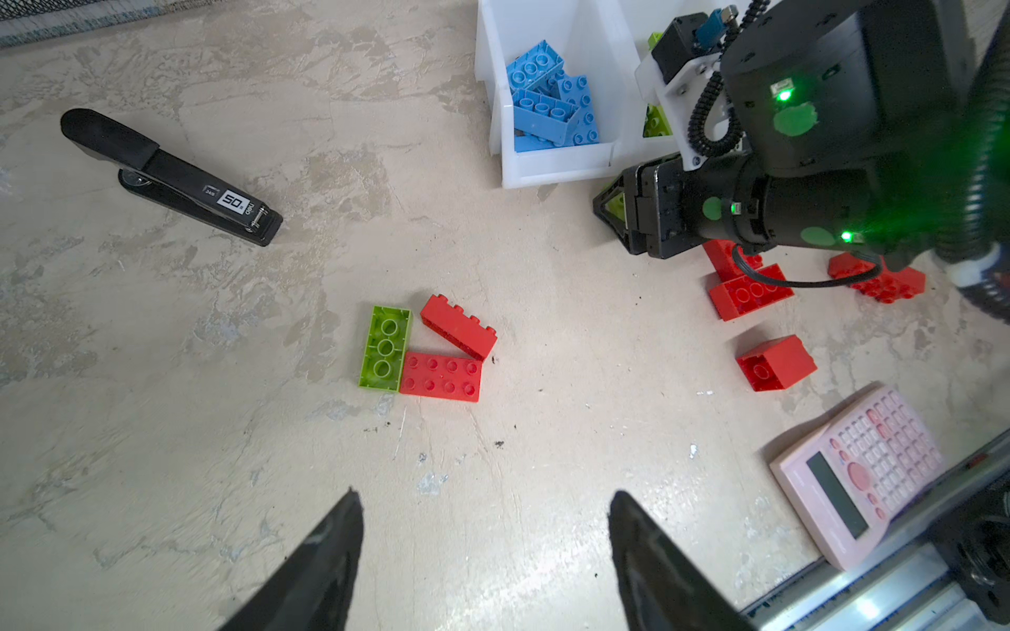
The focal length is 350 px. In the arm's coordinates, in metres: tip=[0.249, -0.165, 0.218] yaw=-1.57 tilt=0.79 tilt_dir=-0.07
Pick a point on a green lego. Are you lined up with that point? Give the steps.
Green lego: pixel (385, 349)
Spot straight below the gripper: (464, 456)
Offset right in the picture ≈ -0.066 m
Offset up in the picture ≈ 0.078 m
Picture right, in the arm's axes = (cos(yaw), sin(yaw)) = (cos(-1.57), sin(-1.57)) = (0.001, -1.000)
Picture up, in the arm's axes = (-sin(yaw), cos(yaw)) = (1.000, 0.001)
Move = offset right · picture right + offset up · picture up = -0.066 · (0.001, -1.000) + 0.078 · (1.000, 0.001) = (0.078, 0.066) m
New position = tip + move = (0.249, -0.165) + (0.078, 0.066) = (0.327, -0.099) m
Distance to move = √(0.078² + 0.066²) = 0.102 m
Lined up (within 0.02 m)? 0.102 ≥ 0.02, so no
